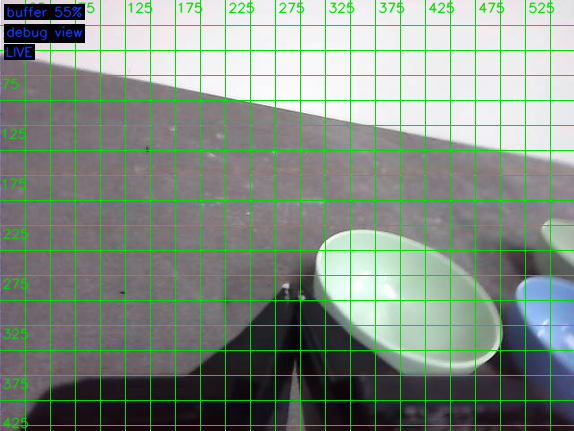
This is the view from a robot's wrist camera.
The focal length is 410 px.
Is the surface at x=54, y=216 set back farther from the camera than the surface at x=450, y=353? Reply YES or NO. YES
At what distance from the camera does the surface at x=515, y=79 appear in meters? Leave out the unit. 0.852
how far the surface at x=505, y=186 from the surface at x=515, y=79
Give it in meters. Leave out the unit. 0.259
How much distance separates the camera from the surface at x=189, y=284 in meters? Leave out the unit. 0.315
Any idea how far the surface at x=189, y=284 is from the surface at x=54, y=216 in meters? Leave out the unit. 0.133
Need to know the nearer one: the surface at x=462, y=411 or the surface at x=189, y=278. surface at x=462, y=411
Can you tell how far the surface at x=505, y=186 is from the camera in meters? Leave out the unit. 0.755
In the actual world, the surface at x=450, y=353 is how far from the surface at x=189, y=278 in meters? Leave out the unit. 0.202
